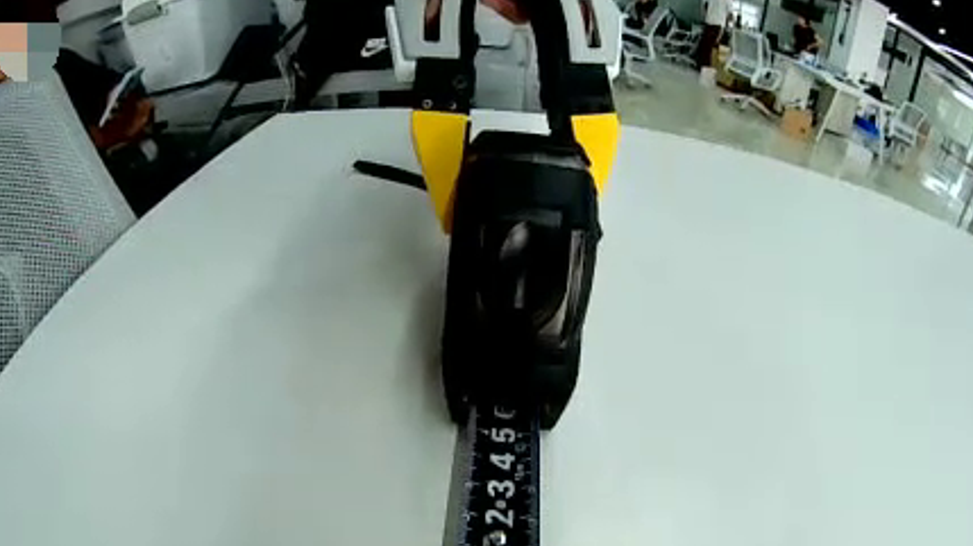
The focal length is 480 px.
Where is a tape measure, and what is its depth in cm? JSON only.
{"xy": [497, 540], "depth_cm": 12.2}
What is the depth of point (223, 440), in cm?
16.2
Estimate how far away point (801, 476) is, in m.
0.164
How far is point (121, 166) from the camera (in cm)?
96.6
